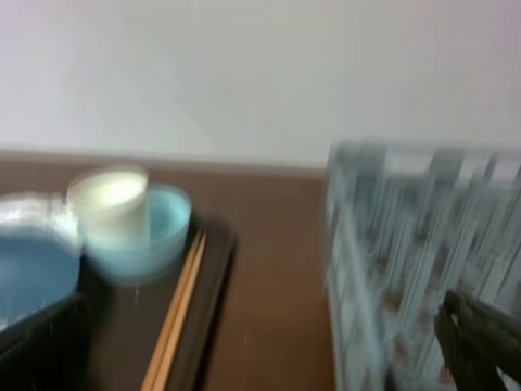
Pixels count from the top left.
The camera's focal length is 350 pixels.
Prompt: Which way should the small light-blue bowl at <129, 264> be pushed to move it toward the nearest side edge of the photo, right or left?
1. left 2. right
Response: 1

Prompt: In the camera image, if the gripper moves a little to the left, is it moving toward or away from the white cup?
1. away from 2. toward
Response: 2

Prompt: Scanning the image from right to left, would you reach the white cup before or after the gripper?
1. before 2. after
Response: 2

